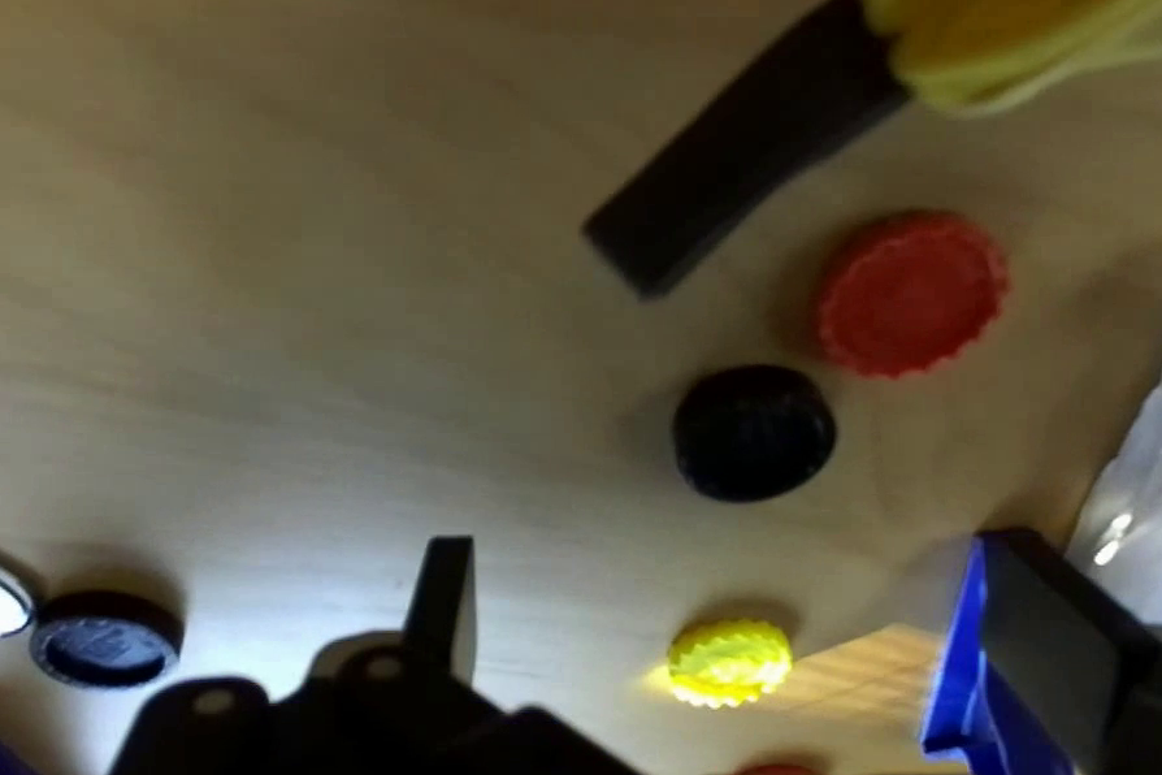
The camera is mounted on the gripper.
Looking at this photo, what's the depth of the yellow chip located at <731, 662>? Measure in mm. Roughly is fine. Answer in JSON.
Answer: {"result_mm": 242}
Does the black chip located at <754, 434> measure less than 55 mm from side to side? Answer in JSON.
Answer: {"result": true}
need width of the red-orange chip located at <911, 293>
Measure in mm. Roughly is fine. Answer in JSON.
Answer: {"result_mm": 33}
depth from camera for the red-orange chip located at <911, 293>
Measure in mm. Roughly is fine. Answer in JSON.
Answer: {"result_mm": 163}
